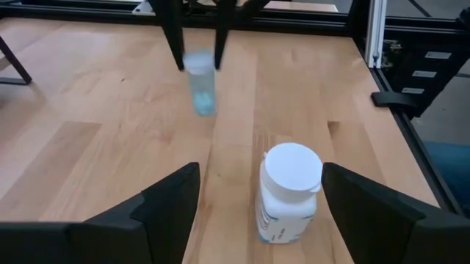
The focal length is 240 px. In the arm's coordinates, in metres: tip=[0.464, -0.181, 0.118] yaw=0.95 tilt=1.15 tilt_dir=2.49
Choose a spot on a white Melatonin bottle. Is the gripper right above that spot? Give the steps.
White Melatonin bottle: pixel (289, 192)
Spot straight below the gripper: (240, 262)
Error right in the picture ≈ 0.025 m
Error up in the picture ≈ 0.015 m
Picture right, in the arm's axes = (cos(yaw), sin(yaw)) = (cos(0.95), sin(0.95)) = (0.582, 0.813)
Picture up, in the arm's axes = (-sin(yaw), cos(yaw)) = (-0.813, 0.582)
Move = error right × picture right + error up × picture up = 0.025 × (0.582, 0.813) + 0.015 × (-0.813, 0.582) = (0.002, 0.029) m
Target = tip + move = (0.464, -0.181) + (0.002, 0.029) = (0.466, -0.152) m
Distance to move = √(0.002² + 0.029²) = 0.029 m
Lined up (within 0.02 m)? 0.029 ≥ 0.02, so no
